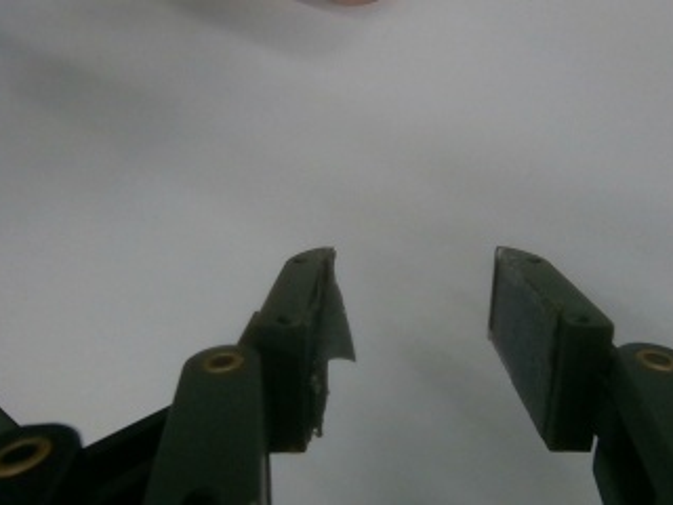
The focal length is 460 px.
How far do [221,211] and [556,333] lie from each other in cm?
13.6

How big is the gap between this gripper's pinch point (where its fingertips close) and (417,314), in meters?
0.043

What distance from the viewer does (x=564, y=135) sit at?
0.175 meters

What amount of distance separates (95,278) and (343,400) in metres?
0.101

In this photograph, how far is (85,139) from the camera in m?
0.203

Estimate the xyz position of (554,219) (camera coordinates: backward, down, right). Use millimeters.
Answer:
(-160, -12, 79)

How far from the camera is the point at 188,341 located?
15.7cm

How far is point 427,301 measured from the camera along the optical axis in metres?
0.152

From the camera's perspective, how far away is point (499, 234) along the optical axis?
160 mm

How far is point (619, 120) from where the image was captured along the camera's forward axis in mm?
175

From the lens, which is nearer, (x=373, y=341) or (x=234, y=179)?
(x=373, y=341)

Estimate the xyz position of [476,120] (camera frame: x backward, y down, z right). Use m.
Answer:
(-0.183, -0.054, 0.057)

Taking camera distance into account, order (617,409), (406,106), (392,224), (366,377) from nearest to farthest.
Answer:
(617,409)
(366,377)
(392,224)
(406,106)

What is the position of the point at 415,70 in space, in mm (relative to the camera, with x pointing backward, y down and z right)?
(-198, -80, 35)

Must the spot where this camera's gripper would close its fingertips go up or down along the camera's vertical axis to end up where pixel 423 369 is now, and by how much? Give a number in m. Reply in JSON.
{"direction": "down", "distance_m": 0.030}

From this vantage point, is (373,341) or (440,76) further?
(440,76)

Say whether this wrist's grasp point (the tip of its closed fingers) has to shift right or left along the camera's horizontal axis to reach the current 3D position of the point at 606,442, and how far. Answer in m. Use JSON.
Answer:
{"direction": "right", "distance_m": 0.023}

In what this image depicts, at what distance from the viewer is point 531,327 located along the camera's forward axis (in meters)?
0.080

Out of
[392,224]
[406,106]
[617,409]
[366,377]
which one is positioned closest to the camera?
[617,409]

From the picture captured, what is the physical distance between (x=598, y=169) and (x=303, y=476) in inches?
5.88

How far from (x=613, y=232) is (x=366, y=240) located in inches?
3.45

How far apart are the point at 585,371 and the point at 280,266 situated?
11.3 centimetres

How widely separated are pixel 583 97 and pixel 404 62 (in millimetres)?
77

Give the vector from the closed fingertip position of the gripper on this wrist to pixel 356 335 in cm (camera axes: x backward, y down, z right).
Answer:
(-3.9, 2.1, -1.1)

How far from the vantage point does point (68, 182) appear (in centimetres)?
19.4

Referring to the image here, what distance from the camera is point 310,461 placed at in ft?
0.445

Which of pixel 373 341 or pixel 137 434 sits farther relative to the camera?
pixel 373 341
